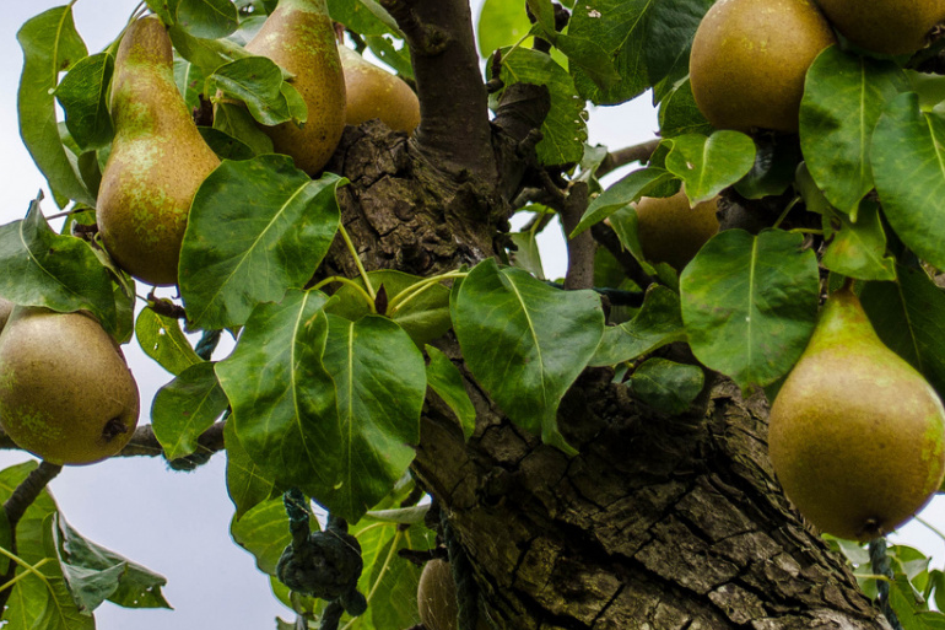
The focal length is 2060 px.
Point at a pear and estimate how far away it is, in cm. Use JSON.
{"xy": [149, 160], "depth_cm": 77.8}
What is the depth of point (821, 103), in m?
0.694
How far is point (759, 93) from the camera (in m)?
0.710
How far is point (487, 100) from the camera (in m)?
0.929
